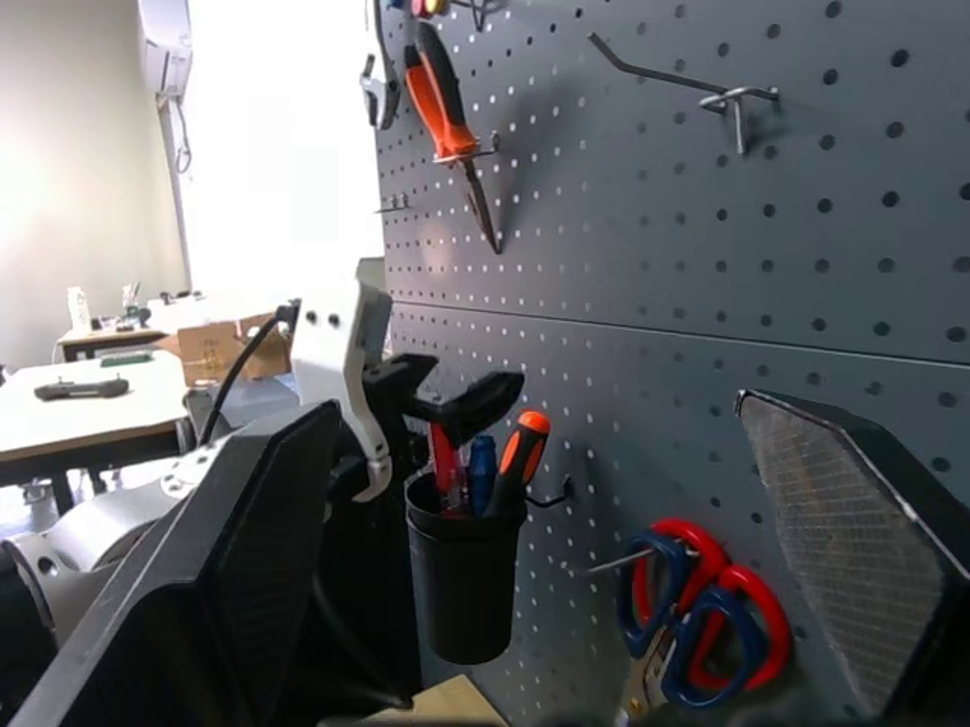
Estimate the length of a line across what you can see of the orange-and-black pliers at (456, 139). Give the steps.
True span ≈ 2.8 cm
Endpoints: (436, 146), (472, 134)
Span in pixels = √((472 − 436)² + (146 − 134)²) = 38 px
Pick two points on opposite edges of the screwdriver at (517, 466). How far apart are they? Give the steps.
True span ≈ 6.5 cm
Endpoints: (504, 507), (536, 412)
Span in pixels = √((536 − 504)² + (507 − 412)²) = 100 px
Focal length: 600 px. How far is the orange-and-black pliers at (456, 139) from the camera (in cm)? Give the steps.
Depth = focal length × true span ÷ span in pixels = 600 × 2.8 ÷ 38 = 44.2 cm
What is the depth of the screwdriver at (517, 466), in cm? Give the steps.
Depth = focal length × true span ÷ span in pixels = 600 × 6.5 ÷ 100 = 39.0 cm
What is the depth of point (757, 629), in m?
0.279
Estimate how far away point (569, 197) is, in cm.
36.3
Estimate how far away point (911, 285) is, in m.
0.211
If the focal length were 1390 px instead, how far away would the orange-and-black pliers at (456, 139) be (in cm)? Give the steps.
Depth = focal length × true span ÷ span in pixels = 1390 × 2.8 ÷ 38 = 102.4 cm
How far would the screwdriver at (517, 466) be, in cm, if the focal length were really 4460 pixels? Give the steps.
Depth = focal length × true span ÷ span in pixels = 4460 × 6.5 ÷ 100 = 289.9 cm
